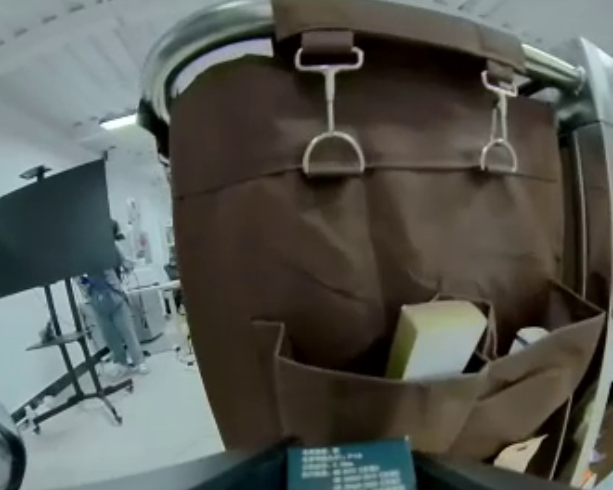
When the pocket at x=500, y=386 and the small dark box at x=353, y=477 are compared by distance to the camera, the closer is the small dark box.
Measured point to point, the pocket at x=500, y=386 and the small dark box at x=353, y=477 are 106 mm apart.
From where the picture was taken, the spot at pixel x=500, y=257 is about 160 mm away.
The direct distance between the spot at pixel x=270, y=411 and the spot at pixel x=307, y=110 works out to 167 mm.
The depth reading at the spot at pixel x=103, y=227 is 1686 mm.
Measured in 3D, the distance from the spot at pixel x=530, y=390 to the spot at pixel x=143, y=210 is 4961 mm.
